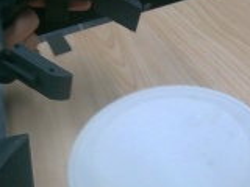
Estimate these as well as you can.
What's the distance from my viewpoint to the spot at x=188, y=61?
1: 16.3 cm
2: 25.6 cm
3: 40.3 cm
3: 40.3 cm
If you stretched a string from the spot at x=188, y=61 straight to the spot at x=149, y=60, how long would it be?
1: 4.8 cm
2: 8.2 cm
1: 4.8 cm
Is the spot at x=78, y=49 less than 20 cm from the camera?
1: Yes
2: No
2: No
